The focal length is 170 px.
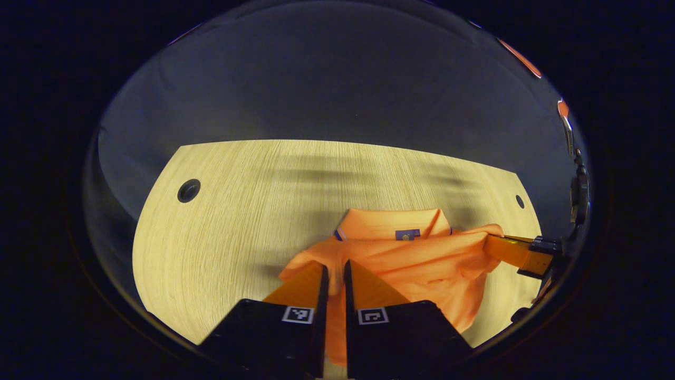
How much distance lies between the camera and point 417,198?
304 millimetres

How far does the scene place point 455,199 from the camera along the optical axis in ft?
1.030

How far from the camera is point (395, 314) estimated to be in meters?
0.053

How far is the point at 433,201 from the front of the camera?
12.00 inches

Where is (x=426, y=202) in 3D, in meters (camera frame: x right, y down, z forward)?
(0.176, 0.019, 0.301)

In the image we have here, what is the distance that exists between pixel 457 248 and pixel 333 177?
0.249 m

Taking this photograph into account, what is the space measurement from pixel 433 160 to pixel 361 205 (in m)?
0.237

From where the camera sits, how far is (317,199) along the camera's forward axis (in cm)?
28.1

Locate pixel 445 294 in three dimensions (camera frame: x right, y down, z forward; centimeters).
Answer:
(14.3, 15.1, 15.1)

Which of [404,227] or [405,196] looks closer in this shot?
[404,227]

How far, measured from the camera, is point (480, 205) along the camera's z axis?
1.021 ft

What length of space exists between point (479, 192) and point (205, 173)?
66.4 centimetres

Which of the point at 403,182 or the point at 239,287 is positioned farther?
the point at 403,182

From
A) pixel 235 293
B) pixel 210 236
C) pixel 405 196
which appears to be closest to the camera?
pixel 235 293

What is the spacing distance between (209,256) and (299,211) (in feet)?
0.598

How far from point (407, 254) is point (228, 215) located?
28.4 centimetres

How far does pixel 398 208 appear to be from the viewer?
289 millimetres

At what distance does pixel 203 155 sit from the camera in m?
0.297

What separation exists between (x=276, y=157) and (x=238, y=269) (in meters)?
0.243

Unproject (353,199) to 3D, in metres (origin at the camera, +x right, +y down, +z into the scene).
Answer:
(0.026, 0.009, 0.289)

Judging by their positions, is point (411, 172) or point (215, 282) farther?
point (411, 172)

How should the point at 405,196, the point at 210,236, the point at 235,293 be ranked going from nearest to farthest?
1. the point at 235,293
2. the point at 210,236
3. the point at 405,196

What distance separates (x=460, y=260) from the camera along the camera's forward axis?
0.580ft
